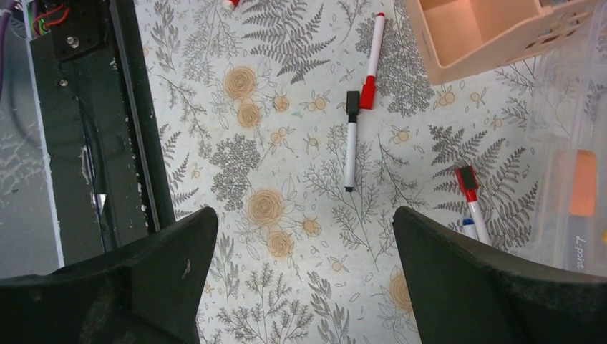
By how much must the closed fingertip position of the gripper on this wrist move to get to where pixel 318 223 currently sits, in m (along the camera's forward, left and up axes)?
(0.176, -0.014, -0.032)

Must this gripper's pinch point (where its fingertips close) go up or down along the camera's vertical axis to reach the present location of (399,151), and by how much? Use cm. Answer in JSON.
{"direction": "up", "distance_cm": 4.3}

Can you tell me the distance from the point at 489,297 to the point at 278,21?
0.360m

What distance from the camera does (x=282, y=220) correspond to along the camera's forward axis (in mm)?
333

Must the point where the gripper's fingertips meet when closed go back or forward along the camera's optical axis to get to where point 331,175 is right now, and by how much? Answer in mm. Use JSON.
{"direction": "forward", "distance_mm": 178}

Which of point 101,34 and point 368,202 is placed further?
point 101,34

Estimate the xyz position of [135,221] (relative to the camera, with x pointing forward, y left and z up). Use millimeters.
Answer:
(365, 202, -55)

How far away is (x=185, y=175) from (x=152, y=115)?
9.1cm

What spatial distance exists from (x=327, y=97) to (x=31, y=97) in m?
0.401

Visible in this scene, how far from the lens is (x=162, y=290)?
3.72 inches

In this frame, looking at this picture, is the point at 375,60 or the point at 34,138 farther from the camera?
the point at 34,138

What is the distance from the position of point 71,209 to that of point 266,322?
0.279 metres

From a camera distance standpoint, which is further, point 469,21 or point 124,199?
point 124,199

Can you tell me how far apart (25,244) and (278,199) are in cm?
33.8

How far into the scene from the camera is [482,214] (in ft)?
0.972

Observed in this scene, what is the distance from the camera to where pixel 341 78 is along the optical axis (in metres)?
0.336

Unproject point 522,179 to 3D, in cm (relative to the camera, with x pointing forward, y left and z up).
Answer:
(29.3, -20.7, -0.4)

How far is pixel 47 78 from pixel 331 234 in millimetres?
427

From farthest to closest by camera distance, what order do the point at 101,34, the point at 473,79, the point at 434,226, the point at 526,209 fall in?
the point at 101,34, the point at 473,79, the point at 526,209, the point at 434,226

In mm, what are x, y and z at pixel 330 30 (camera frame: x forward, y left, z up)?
(344, -27, 162)

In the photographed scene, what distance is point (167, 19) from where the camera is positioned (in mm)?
387

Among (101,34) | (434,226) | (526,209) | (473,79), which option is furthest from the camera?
(101,34)

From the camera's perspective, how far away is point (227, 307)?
335 millimetres

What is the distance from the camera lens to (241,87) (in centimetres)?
35.8

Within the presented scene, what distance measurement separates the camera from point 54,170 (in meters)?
0.392

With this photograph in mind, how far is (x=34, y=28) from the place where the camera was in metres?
0.421

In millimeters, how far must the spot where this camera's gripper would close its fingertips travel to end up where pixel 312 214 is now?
180
